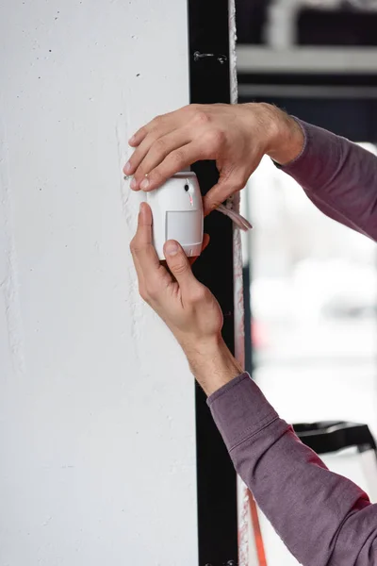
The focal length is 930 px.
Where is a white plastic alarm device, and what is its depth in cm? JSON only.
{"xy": [177, 213], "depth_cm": 98.4}
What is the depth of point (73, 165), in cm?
106.9
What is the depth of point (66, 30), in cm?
105.3
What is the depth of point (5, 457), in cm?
109.1
